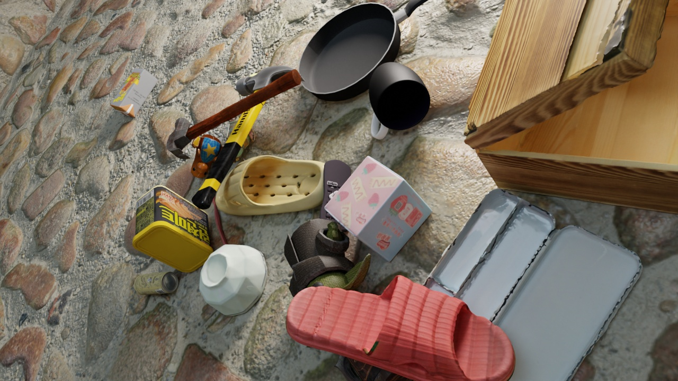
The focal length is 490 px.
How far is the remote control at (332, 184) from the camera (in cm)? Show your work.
Opposite edges: (339, 160), (329, 219)
Physical size across the view ≈ 9.3 cm
Size in pixels = √((339 − 329)² + (219 − 160)²) = 60 px
Depth = focal length × physical size / size in pixels = 490 × 9.3 / 60 = 76.0 cm
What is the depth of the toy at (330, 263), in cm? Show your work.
Opposite edges: (285, 257), (370, 257)
Physical size across the view ≈ 11.5 cm
Size in pixels = 370 − 285 = 85 px
Depth = focal length × physical size / size in pixels = 490 × 11.5 / 85 = 66.3 cm
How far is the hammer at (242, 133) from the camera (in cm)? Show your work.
Opposite edges: (295, 69), (194, 205)
Physical size across the view ≈ 30.1 cm
Size in pixels = √((295 − 194)² + (205 − 69)²) = 169 px
Depth = focal length × physical size / size in pixels = 490 × 30.1 / 169 = 87.3 cm
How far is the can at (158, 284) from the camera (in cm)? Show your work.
Opposite edges: (133, 285), (179, 282)
Physical size across the view ≈ 8.3 cm
Size in pixels = √((179 − 133)² + (285 − 282)²) = 46 px
Depth = focal length × physical size / size in pixels = 490 × 8.3 / 46 = 88.4 cm
